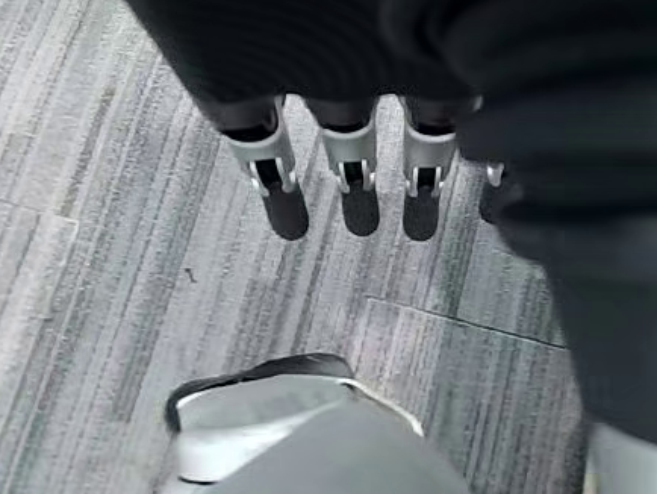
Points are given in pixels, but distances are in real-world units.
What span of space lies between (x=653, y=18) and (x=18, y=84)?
2.098 ft

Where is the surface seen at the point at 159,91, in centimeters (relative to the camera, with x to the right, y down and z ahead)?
(-18.0, -16.7, 53.3)

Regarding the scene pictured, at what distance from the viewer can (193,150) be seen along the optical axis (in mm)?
516

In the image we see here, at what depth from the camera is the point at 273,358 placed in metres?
0.472

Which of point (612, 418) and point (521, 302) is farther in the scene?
point (521, 302)

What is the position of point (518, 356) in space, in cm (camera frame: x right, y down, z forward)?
(20.9, 12.1, 47.9)

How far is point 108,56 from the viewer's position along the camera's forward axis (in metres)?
0.549

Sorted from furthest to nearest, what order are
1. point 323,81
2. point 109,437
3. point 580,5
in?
point 109,437 > point 323,81 > point 580,5

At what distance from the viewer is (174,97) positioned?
0.530m

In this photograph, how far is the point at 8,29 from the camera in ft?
1.841

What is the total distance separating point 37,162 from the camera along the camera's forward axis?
53.0 cm

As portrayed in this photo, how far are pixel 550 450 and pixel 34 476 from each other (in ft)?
1.706

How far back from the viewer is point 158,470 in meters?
0.460

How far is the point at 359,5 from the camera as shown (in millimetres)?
66

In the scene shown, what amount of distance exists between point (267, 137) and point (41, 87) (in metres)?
0.522

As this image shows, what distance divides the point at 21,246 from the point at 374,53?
54.5 cm

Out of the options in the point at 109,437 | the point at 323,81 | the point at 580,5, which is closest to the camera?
the point at 580,5

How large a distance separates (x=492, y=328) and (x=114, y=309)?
39.6 centimetres

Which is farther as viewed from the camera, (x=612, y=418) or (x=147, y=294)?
(x=147, y=294)

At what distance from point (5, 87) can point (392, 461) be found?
0.586 meters

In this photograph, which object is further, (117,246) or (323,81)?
(117,246)

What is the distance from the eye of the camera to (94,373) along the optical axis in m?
0.482

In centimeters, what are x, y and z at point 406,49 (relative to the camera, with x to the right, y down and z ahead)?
(1.2, -2.9, 6.9)
